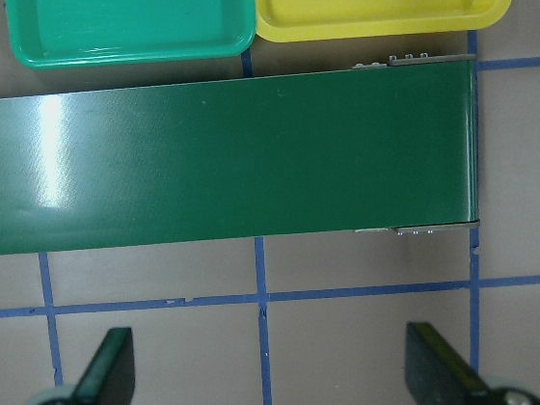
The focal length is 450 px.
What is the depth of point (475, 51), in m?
0.470
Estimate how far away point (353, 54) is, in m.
0.473
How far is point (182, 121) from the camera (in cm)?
42.0
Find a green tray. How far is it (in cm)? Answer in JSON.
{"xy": [89, 4], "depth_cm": 47.0}
